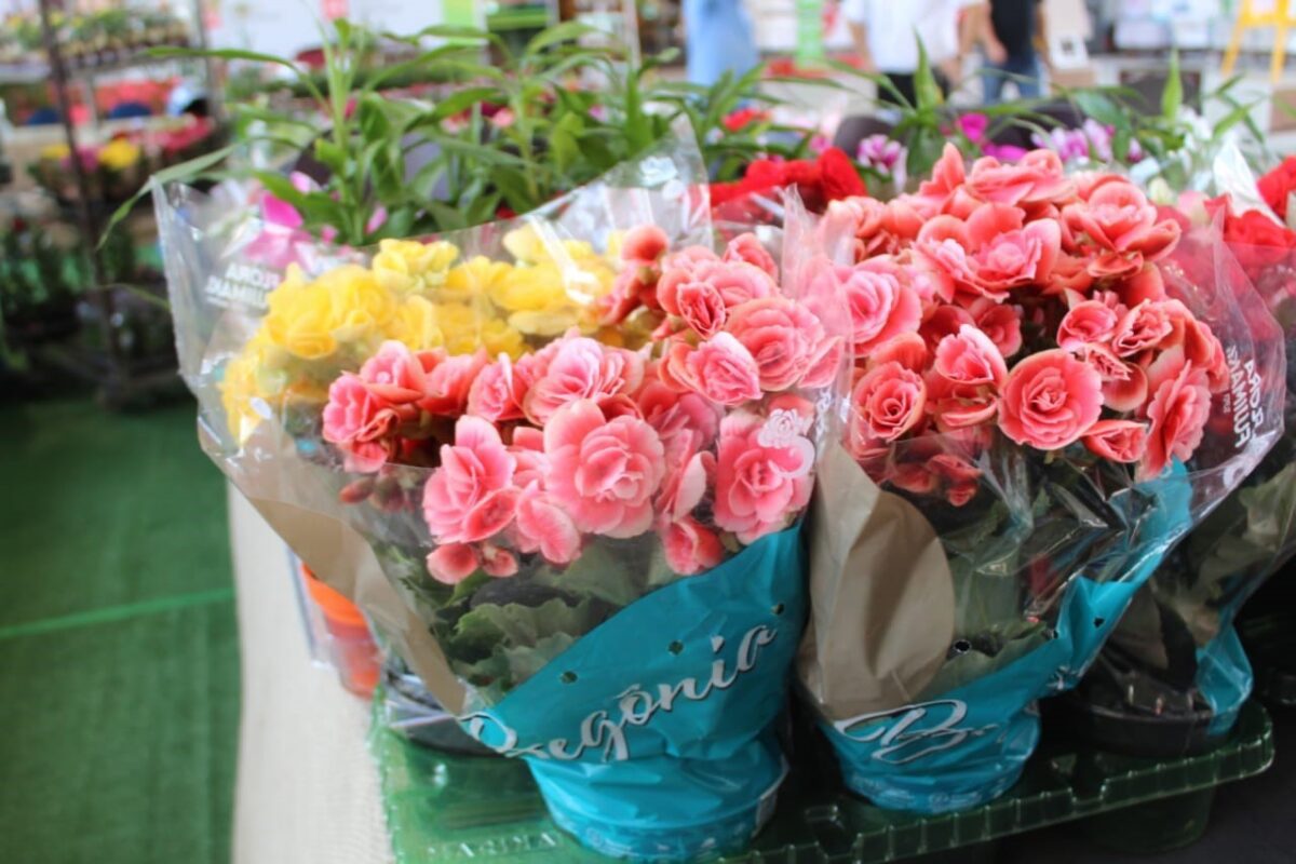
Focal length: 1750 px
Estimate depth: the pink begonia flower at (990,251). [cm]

Approximately 96.1 cm.

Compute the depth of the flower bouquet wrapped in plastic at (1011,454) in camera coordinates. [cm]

Approximately 90.9 cm.

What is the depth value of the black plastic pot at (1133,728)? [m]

Approximately 1.042 m.

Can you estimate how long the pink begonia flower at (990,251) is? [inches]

Approximately 3.1 in.

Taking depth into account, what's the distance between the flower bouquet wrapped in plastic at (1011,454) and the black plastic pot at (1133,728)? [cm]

Approximately 23.5 cm.

